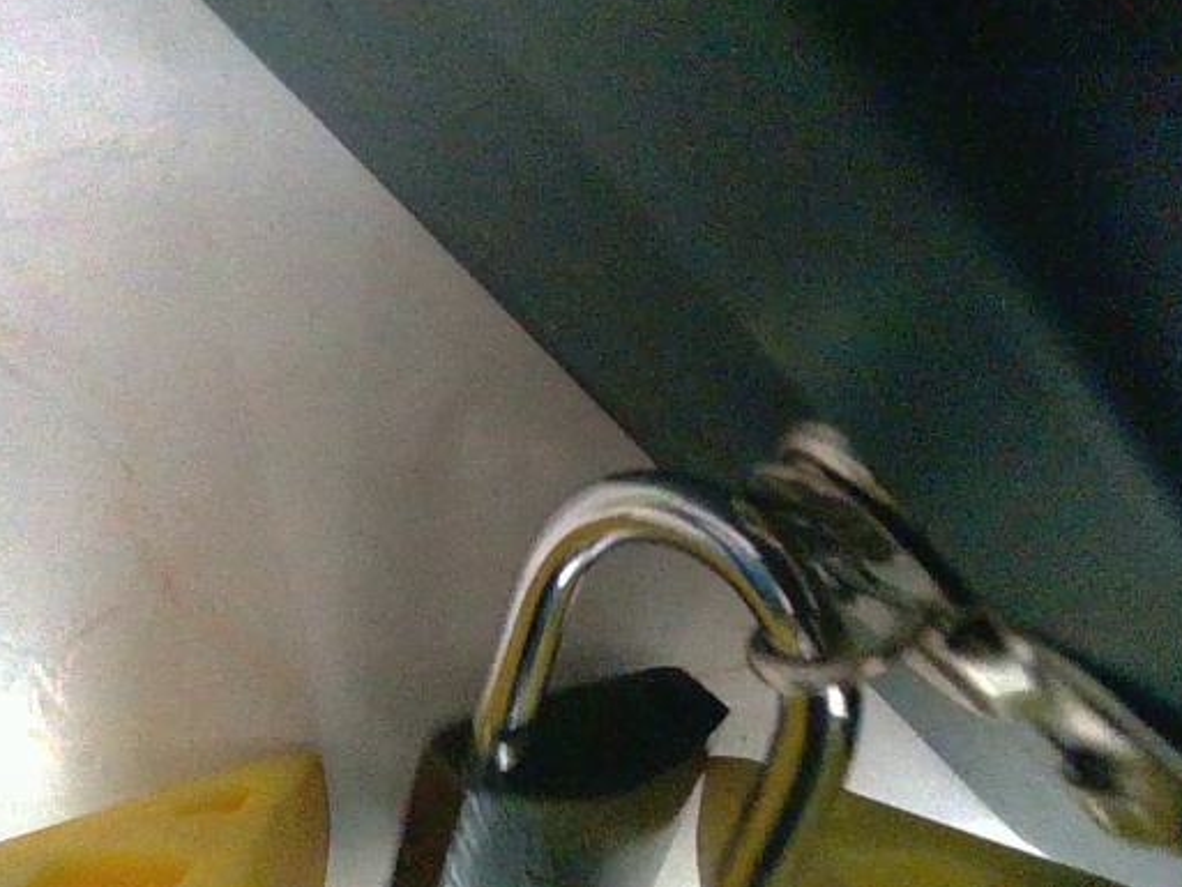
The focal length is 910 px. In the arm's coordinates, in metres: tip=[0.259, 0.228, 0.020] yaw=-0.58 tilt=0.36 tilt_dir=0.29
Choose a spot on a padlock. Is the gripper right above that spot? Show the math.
Padlock: pixel (542, 851)
Where the gripper would land: (515, 802)
Offset right in the image ≈ -0.001 m
Offset up in the image ≈ 0.005 m (measured in the arm's xy plane; from this camera angle, the point appears below the landing spot)
Image right, in the arm's axes = (cos(yaw), sin(yaw)) = (cos(-0.58), sin(-0.58)) = (0.836, -0.548)
Image up, in the arm's axes = (-sin(yaw), cos(yaw)) = (0.548, 0.836)
Move = offset right * image right + offset up * image up = -0.001 * (0.836, -0.548) + 0.005 * (0.548, 0.836) = (0.002, 0.005) m
Goal = tip + move = (0.259, 0.228) + (0.002, 0.005) = (0.261, 0.233) m
Length of the move = sqrt(0.002^2 + 0.005^2) = 0.005 m
Lined up (within 0.02 m)? 0.005 < 0.02, so yes
